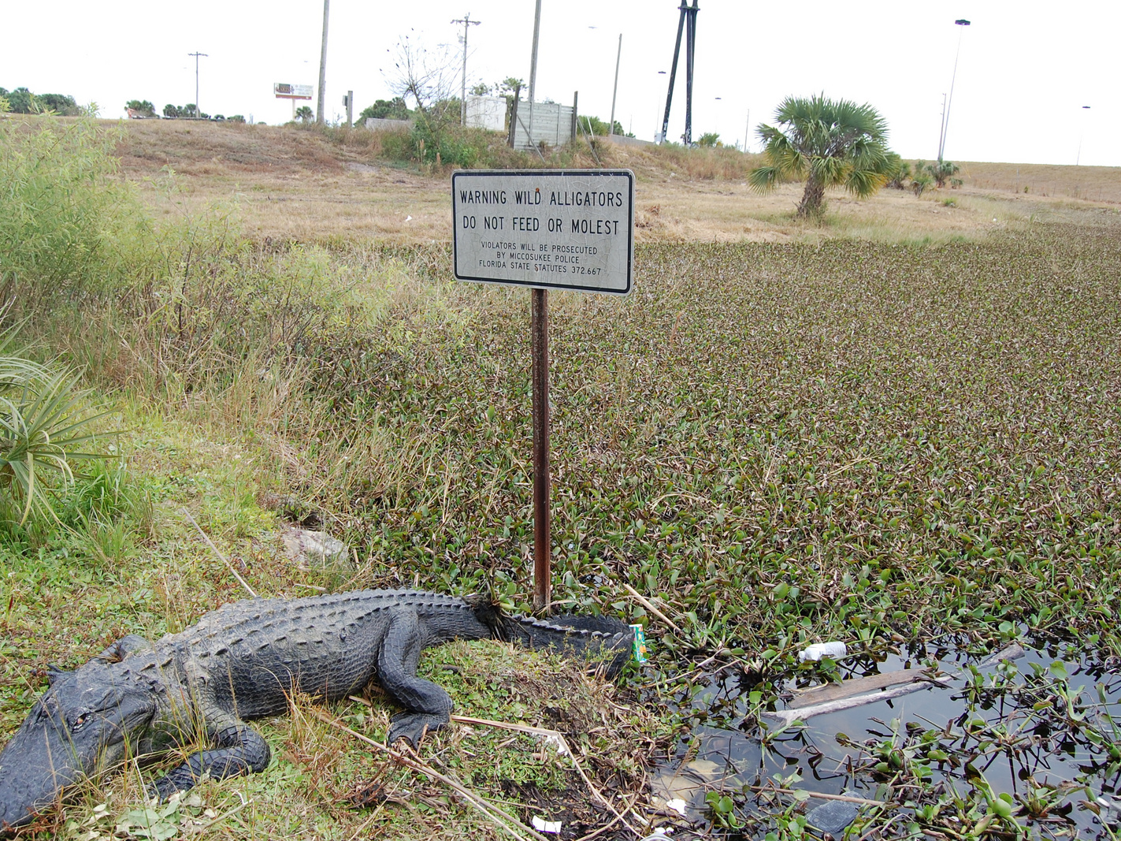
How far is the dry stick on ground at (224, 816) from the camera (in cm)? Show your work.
Opposite edges: (195, 827), (253, 800)
Physical span ≈ 18.1 cm
Span in pixels = sqrt((253 - 195)^2 + (827 - 800)^2) = 64 px
Focal length ≈ 800 px
Distance = focal length * physical span / span in pixels = 800 * 18.1 / 64 = 226.3 cm
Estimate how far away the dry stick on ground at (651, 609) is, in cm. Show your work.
Opposite edges: (623, 584), (680, 631)
Physical span ≈ 33.4 cm
Span in pixels = sqrt((680 - 623)^2 + (631 - 584)^2) = 74 px
Distance = focal length * physical span / span in pixels = 800 * 33.4 / 74 = 361.1 cm
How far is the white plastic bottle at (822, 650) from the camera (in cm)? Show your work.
Opposite edges: (798, 653), (846, 649)
Physical span ≈ 20.8 cm
Span in pixels = sqrt((846 - 798)^2 + (653 - 649)^2) = 48 px
Distance = focal length * physical span / span in pixels = 800 * 20.8 / 48 = 346.7 cm
